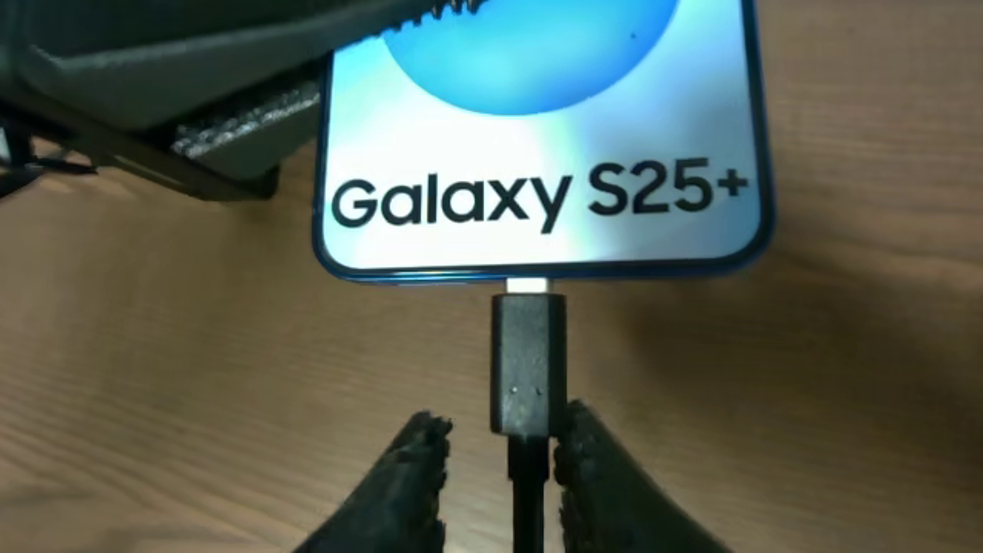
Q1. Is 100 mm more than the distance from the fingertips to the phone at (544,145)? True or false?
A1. true

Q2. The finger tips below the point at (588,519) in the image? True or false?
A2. false

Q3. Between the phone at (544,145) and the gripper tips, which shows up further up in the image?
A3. the phone at (544,145)

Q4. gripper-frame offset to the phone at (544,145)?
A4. 9 mm to the right / 57 mm up / 8 mm forward

